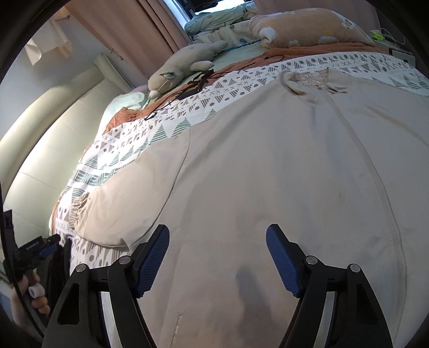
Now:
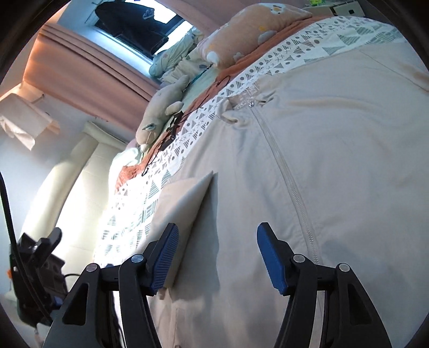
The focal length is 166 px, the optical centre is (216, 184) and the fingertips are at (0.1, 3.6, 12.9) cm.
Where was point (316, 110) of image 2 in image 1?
[390, 124]
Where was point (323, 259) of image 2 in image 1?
[405, 266]
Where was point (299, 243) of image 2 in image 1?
[388, 246]
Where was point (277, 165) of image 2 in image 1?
[360, 155]
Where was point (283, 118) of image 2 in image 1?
[358, 114]
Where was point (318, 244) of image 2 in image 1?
[403, 251]
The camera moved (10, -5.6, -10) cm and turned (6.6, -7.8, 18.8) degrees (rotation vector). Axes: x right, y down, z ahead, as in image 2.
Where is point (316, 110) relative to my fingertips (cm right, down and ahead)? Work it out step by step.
In image 1: (390, 124)
Lens distortion: too large to triangulate
Depth by eye ≈ 22.0 cm
Right of the camera ≈ 16.6 cm
Down from the camera ≈ -12.3 cm
Offset = (right, down, depth) - fingertips = (16.6, -12.3, 22.0) - (0.1, 3.6, 12.9) = (16.5, -15.9, 9.1) cm
Would the fingertips close on that exact spot? no
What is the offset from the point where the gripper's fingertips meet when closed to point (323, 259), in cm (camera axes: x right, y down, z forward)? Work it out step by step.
In image 1: (405, 266)
Lens distortion: too large to triangulate
Depth by eye ≈ 12.9 cm
Right of the camera ≈ 10.7 cm
Down from the camera ≈ 7.5 cm
Offset = (right, down, depth) - fingertips = (10.7, 7.5, 12.9) - (0.1, 3.6, 12.9) = (10.6, 3.9, 0.0) cm
Would the fingertips close on that exact spot? no
